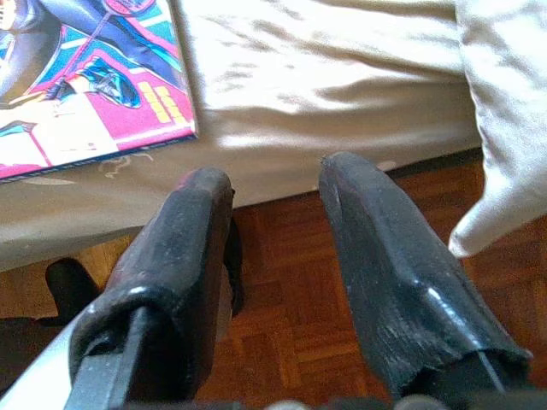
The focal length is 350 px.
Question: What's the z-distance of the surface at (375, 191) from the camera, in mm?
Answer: The depth is 70 millimeters.

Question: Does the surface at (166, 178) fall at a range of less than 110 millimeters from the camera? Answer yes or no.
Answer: No

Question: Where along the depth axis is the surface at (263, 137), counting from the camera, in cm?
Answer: Somewhere near 23.2 centimeters.

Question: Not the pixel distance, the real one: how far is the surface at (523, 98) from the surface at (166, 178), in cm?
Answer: It's about 21.5 centimeters.

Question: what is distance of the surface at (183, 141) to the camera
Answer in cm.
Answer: Somewhere near 22.8 centimeters.

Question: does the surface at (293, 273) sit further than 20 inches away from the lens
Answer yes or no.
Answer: Yes

